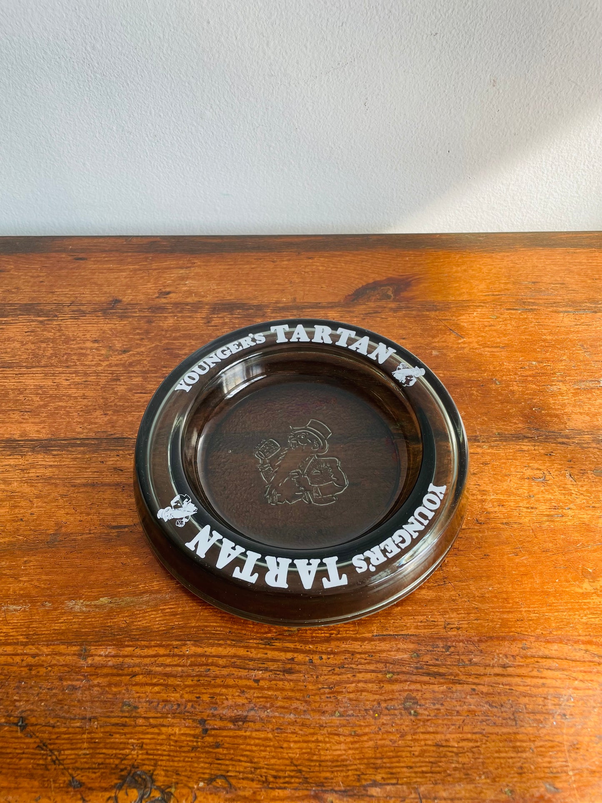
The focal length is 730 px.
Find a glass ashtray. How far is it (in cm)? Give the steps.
Position in the image: (301, 473)
Opposite edges: (135, 475), (467, 466)
Size in the image = sqrt((467 - 135)^2 + (475 - 466)^2) = 332 px
Real size: about 16.8 cm
Depth = focal length * real size / size in the image = 730 * 16.8 / 332 = 36.9 cm
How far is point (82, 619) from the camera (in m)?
0.335
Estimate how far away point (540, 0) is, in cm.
41.7
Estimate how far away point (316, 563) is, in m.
0.321
